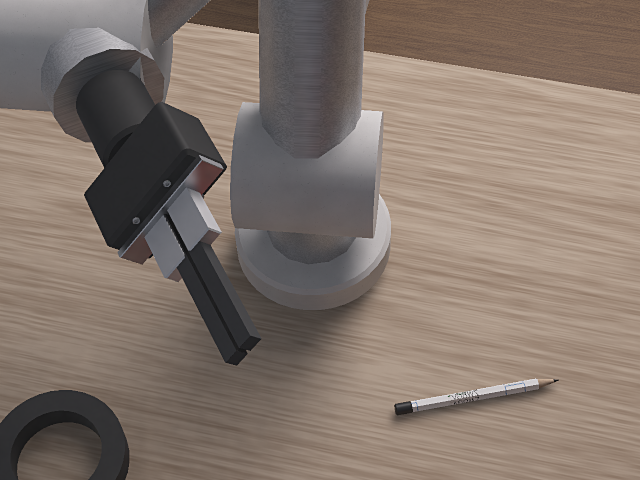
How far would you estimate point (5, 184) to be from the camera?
119.6 centimetres

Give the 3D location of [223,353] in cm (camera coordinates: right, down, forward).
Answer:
(-5.8, 6.8, 72.9)

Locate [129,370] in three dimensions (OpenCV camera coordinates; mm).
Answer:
(-169, 116, 1082)

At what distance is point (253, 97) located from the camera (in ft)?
4.091

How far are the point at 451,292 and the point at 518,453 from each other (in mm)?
165

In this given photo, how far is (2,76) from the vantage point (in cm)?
89.0

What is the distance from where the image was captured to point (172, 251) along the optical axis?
783 mm

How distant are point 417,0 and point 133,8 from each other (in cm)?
153.8

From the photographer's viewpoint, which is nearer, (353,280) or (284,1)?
(284,1)

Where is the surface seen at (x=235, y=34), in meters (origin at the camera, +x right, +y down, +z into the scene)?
(-0.090, -0.218, 1.294)

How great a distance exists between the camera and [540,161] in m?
1.193

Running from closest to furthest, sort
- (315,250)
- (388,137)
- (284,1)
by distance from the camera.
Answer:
(284,1)
(315,250)
(388,137)

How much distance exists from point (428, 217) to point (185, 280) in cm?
43.7

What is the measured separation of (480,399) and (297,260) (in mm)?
203

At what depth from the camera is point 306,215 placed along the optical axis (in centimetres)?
101.0

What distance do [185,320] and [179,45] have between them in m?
0.332

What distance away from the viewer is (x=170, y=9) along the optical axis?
0.891 meters

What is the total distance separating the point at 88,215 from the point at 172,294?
125mm

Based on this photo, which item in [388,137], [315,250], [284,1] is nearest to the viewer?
[284,1]

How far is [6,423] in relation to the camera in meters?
1.031

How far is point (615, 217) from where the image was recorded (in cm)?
115.5

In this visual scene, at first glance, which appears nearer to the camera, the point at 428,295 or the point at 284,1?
the point at 284,1

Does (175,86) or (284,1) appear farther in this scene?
(175,86)
